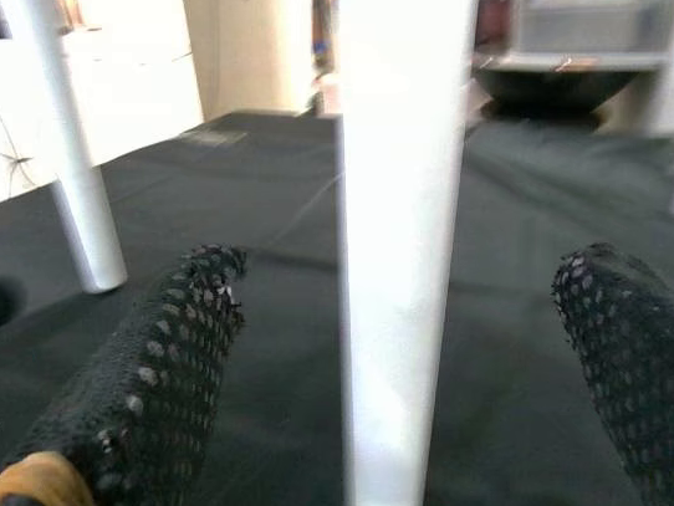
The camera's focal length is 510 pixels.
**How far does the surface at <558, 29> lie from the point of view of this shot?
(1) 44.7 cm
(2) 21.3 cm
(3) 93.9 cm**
3

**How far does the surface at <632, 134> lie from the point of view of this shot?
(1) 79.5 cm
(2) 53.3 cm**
1

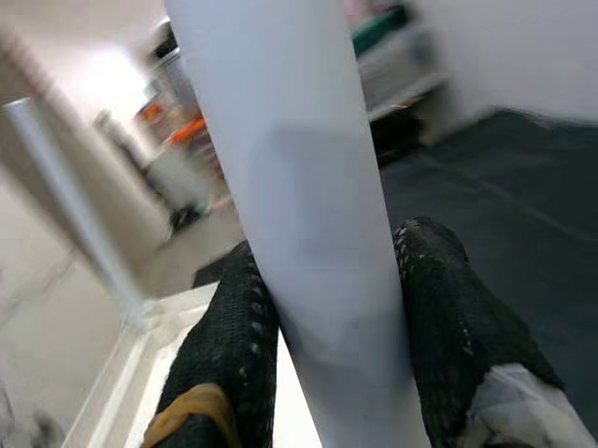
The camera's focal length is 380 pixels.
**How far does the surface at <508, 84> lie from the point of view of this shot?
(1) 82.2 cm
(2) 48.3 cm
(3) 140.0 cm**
1

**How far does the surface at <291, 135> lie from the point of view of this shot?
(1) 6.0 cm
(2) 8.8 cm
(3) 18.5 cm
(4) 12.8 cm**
1

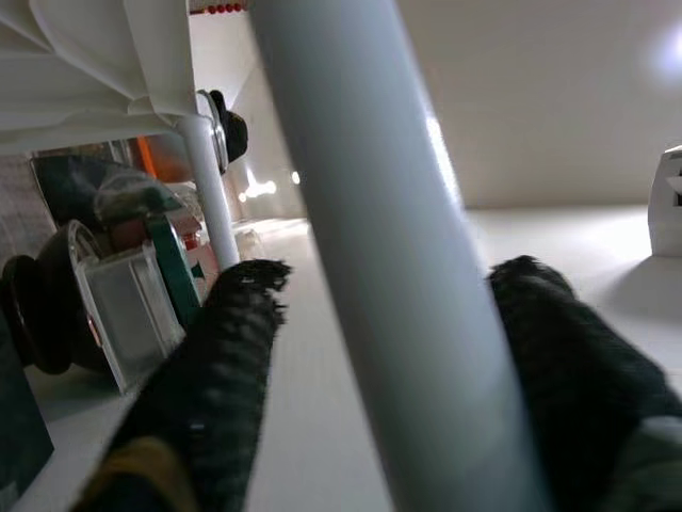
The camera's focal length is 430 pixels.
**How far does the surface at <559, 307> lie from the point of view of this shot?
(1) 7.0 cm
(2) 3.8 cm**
1

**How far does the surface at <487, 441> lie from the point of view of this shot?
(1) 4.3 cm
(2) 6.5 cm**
2

